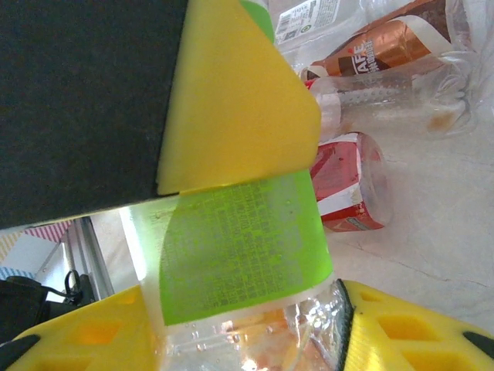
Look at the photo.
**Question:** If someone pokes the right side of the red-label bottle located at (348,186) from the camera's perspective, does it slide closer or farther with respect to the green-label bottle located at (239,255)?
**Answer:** closer

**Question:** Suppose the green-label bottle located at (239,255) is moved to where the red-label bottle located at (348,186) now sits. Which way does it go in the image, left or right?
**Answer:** right

